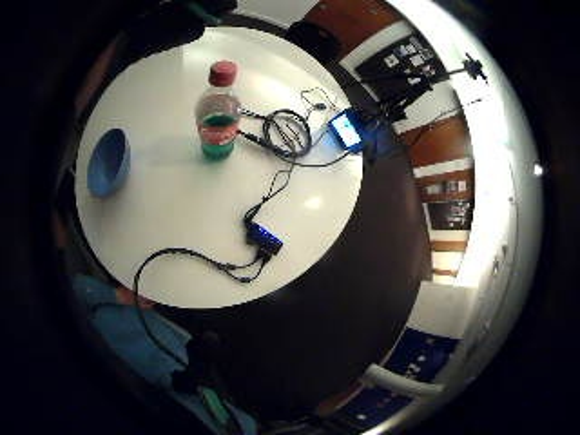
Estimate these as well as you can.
**What distance is the point at (182, 265) from the camera at (centimeters)? Number only.**
21.7

**What distance is the point at (214, 263) from the camera at (centimeters)? Number only.**
24.2

**What distance is the point at (223, 216) from the camera at (centimeters)? Number only.**
27.6

